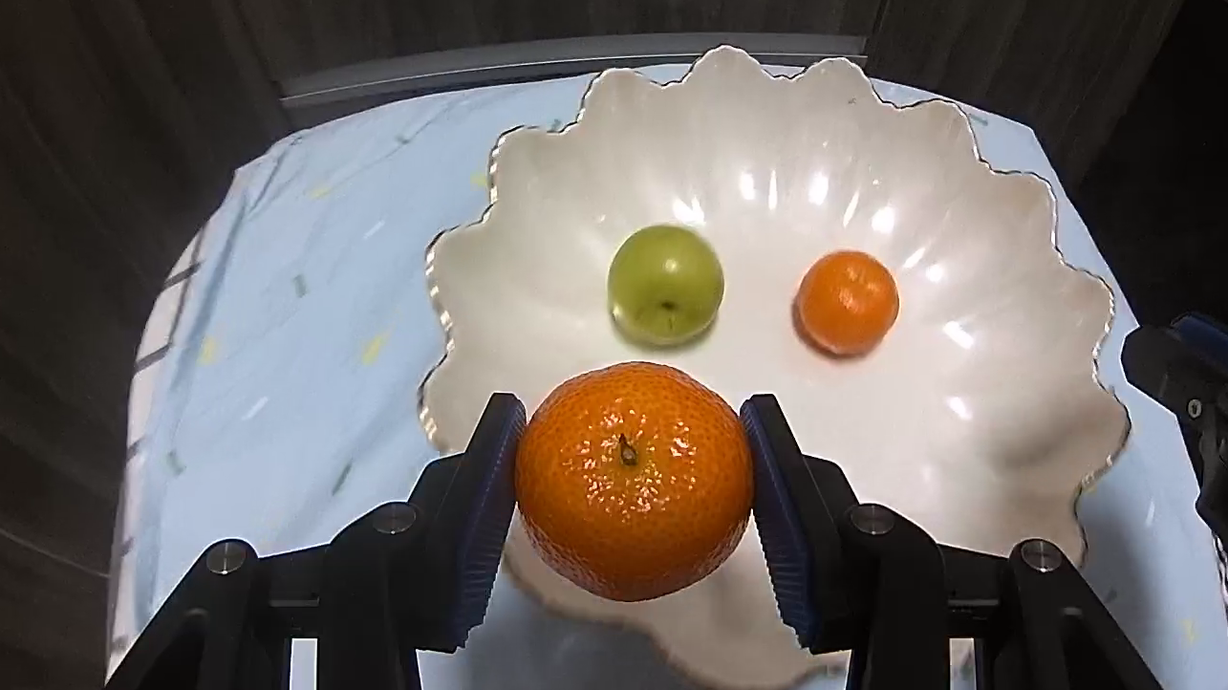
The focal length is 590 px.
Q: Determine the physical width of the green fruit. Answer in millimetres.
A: 47 millimetres.
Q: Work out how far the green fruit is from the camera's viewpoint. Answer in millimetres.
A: 230 millimetres.
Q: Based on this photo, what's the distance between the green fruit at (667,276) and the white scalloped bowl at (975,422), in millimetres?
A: 157 millimetres.
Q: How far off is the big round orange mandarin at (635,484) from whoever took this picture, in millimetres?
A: 91 millimetres.
